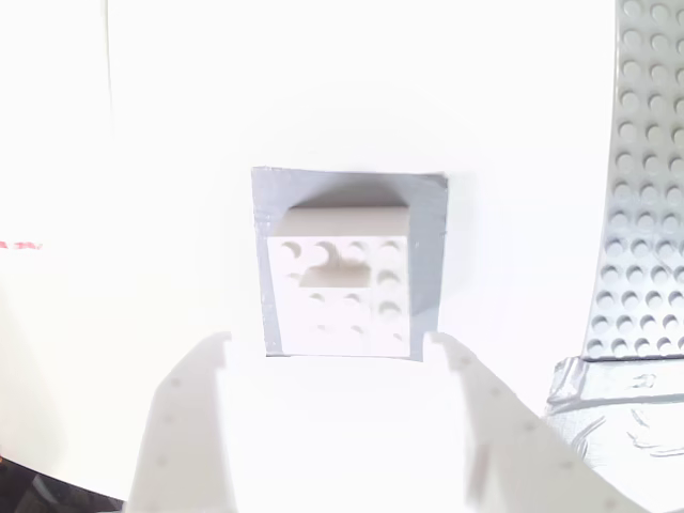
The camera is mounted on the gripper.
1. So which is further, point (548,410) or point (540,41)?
point (548,410)
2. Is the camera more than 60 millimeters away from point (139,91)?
yes
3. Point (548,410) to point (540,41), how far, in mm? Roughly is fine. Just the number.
113
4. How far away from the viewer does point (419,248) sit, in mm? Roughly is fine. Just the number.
156
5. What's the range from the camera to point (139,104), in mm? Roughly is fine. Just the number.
152
